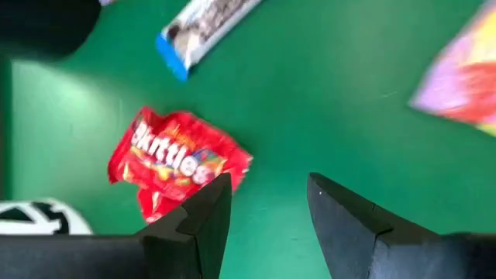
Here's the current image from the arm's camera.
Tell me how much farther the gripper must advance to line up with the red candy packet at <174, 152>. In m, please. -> 0.038
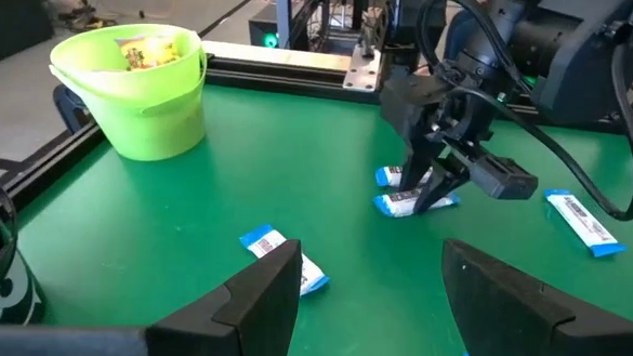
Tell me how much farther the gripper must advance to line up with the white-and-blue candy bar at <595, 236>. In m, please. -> 0.219
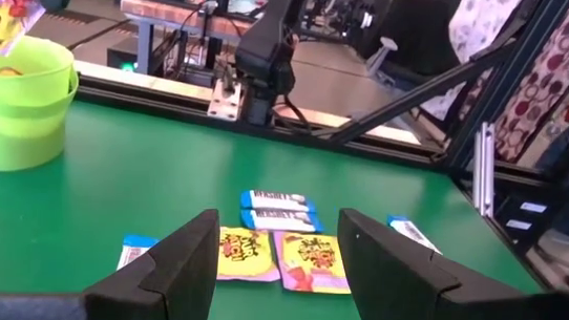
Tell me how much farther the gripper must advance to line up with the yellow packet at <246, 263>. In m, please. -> 0.178
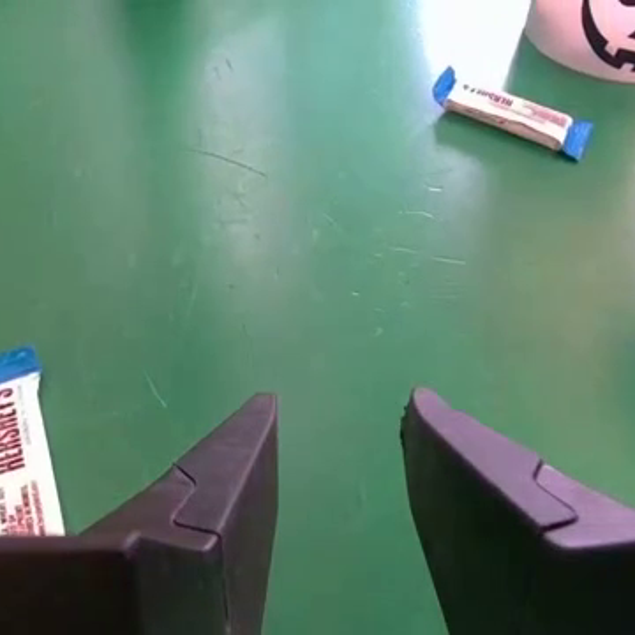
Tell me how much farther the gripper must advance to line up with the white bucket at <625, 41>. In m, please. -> 0.302
